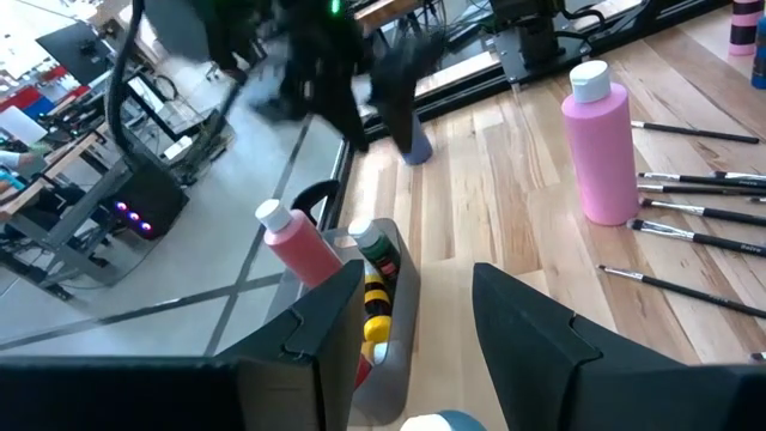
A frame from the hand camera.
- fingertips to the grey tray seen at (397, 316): 28 centimeters
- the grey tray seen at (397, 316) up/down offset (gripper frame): 16 centimeters down
